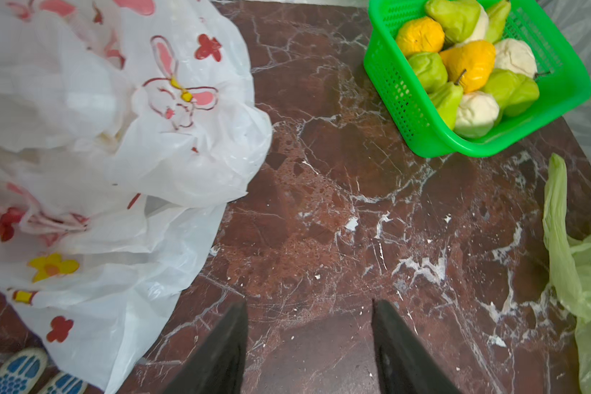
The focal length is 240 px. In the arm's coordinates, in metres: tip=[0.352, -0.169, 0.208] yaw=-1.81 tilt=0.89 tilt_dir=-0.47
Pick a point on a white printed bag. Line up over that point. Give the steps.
White printed bag: at (95, 110)
Spot straight below the gripper: (262, 293)
Error right in the image: about -0.121 m
Error up in the image: about 0.101 m
Image right, in the arm's axes = (cos(yaw), sin(yaw)) = (cos(-1.81), sin(-1.81)) = (-0.237, -0.972)
Image up, in the arm's axes = (-sin(yaw), cos(yaw)) = (0.972, -0.237)
Move = error right * image right + error up * image up = -0.121 * (-0.237, -0.972) + 0.101 * (0.972, -0.237) = (0.127, 0.094) m
New position = tip + move = (0.352, -0.169) + (0.127, 0.094) = (0.479, -0.075) m
Length of the move = sqrt(0.127^2 + 0.094^2) = 0.158 m
Already lined up (within 0.02 m)? 0.158 >= 0.02, so no
